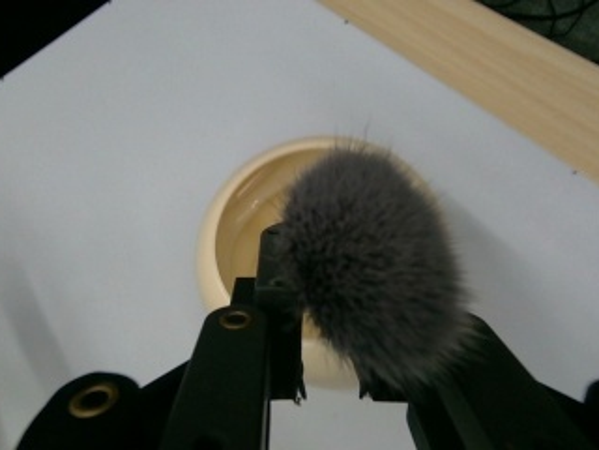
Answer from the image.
Input: Report the depth value at the open pot at pixel (244, 225).
Output: approximately 182 mm
Input: Report the depth value at pixel (139, 32).
Output: approximately 368 mm
Input: Report the depth value at pixel (148, 263).
Output: approximately 274 mm
